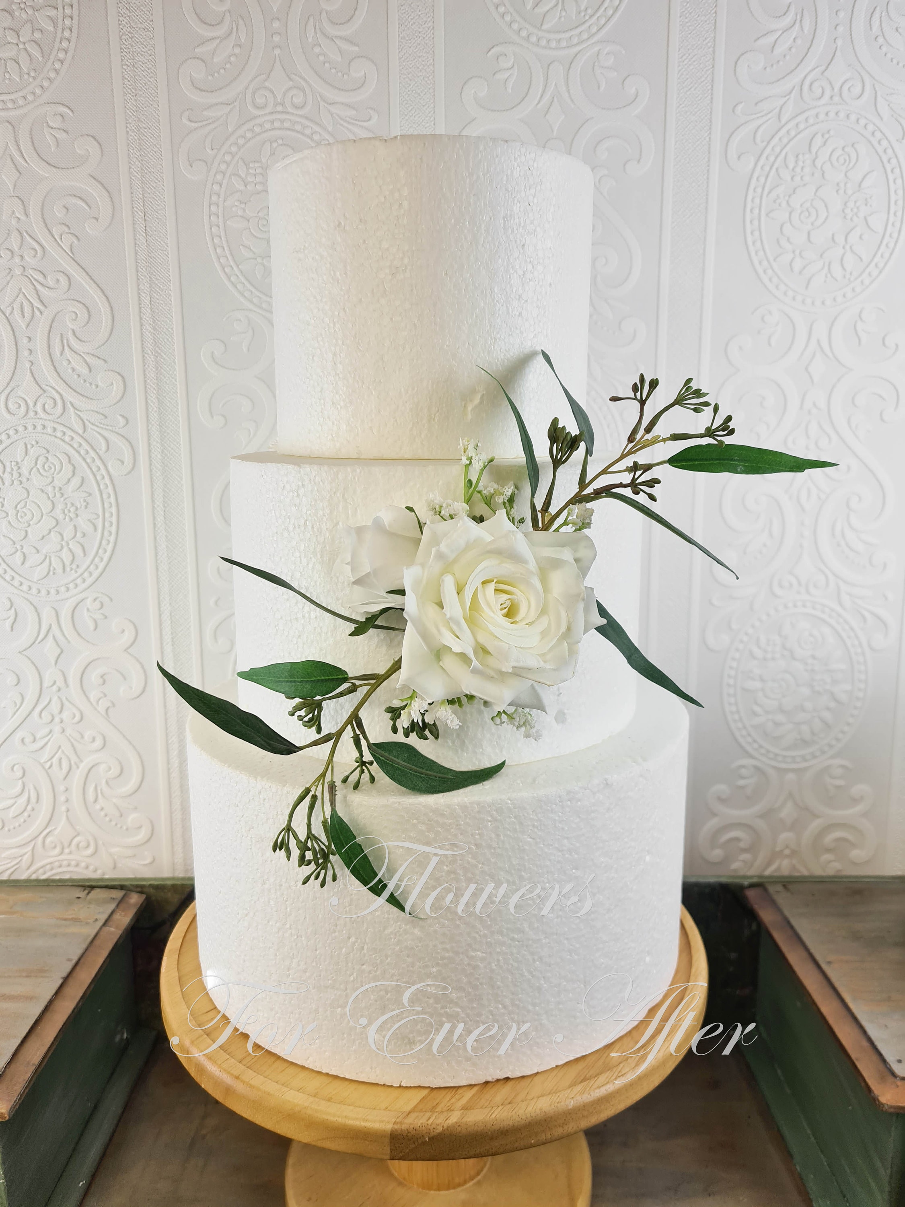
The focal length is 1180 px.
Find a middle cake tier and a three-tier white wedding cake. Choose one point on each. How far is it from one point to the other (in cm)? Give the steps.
Middle cake tier: pixel (315, 554), depth ≈ 57.4 cm
Three-tier white wedding cake: pixel (602, 736), depth ≈ 62.3 cm
Difference in the image plane ≈ 17.4 cm
Depth difference = 62.3 - 57.4 = 4.9 cm
Distance = √(difference in the image plane² + depth difference²) = √(17.4² + 4.9²) = 18.1 cm
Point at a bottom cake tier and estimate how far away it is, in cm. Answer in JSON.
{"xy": [471, 894], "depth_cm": 56.7}
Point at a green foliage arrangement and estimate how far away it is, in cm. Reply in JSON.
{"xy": [544, 515], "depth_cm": 54.6}
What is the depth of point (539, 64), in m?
0.756
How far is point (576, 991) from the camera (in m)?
0.593
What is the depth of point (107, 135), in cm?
76.9
